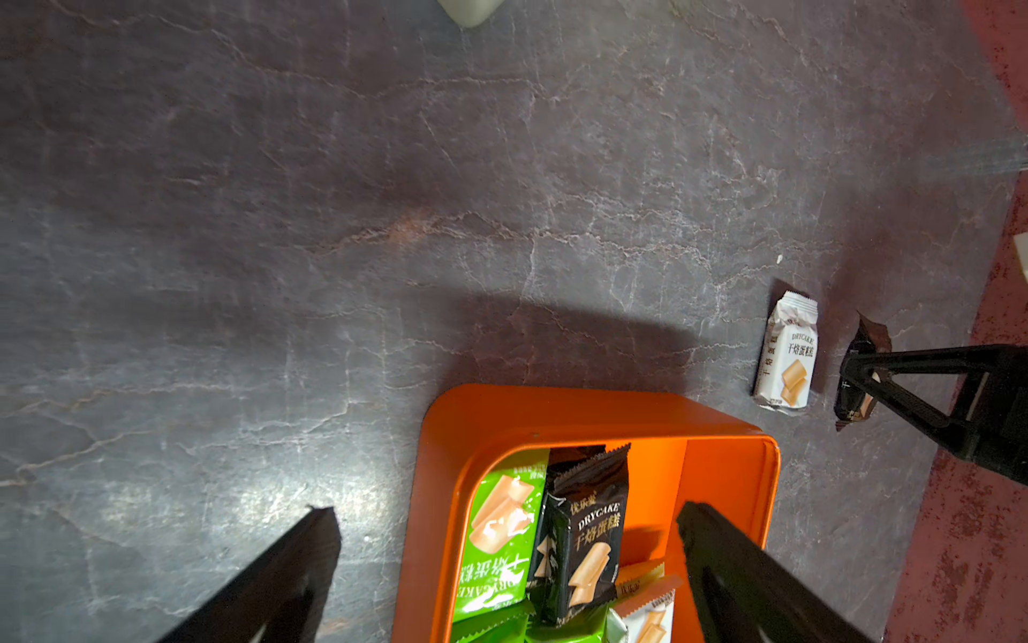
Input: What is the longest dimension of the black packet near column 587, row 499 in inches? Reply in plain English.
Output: Probably 3.0 in.
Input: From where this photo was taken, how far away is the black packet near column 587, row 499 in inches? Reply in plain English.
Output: 6.6 in, roughly.
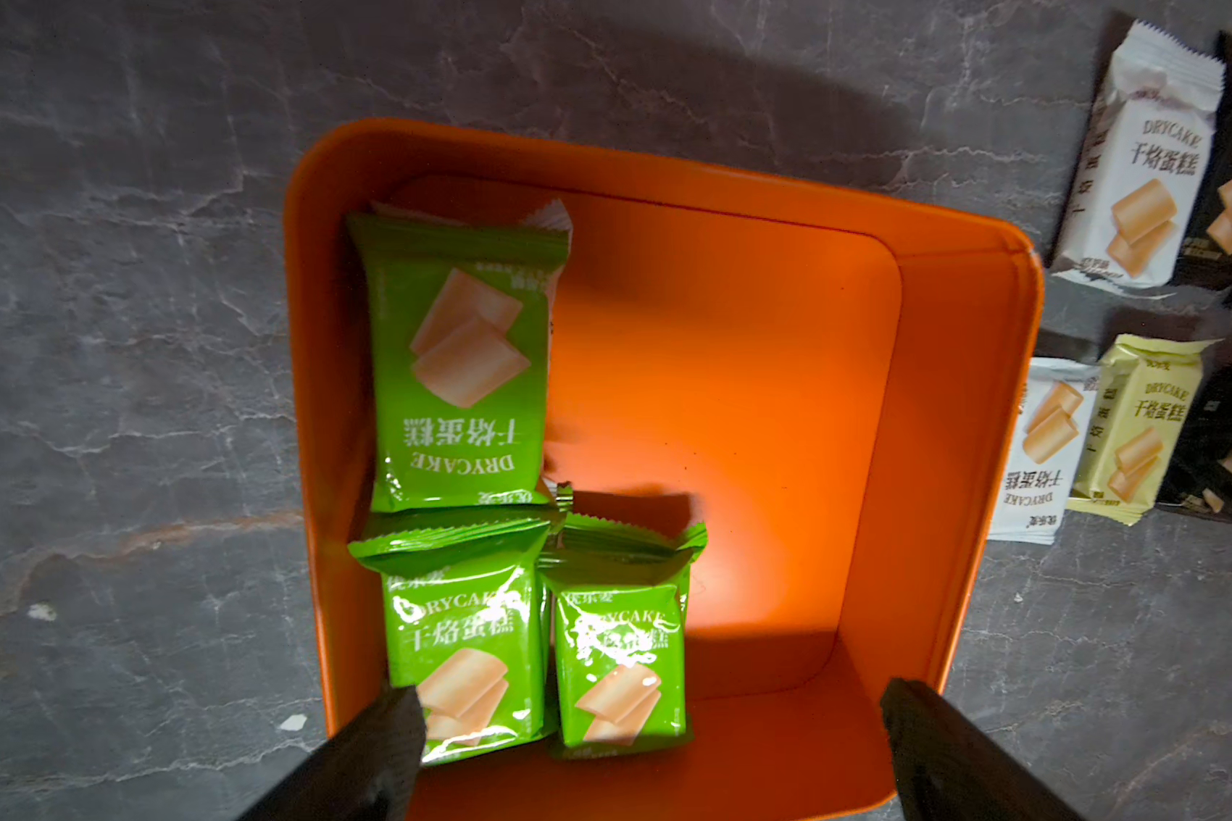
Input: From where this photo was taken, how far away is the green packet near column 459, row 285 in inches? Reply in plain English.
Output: 4.9 in, roughly.
